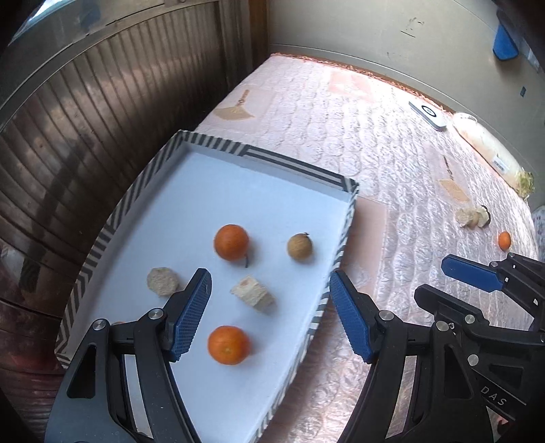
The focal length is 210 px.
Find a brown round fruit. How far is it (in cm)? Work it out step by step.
Position in the image: (299, 246)
Opposite edges: (297, 233), (302, 262)
Size in pixels = √((302 - 297)² + (262 - 233)²) = 29 px
True size ≈ 2.6 cm
Depth = focal length · true size / size in pixels = 210 · 2.6 / 29 = 18.8 cm
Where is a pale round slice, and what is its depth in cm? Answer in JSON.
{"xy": [161, 279], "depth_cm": 16.6}
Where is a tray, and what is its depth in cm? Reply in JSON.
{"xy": [300, 170], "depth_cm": 21.4}
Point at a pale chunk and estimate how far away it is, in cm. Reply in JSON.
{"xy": [253, 295], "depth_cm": 15.3}
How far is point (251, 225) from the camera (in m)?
0.21
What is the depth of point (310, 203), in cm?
22.4
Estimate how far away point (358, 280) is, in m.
0.19
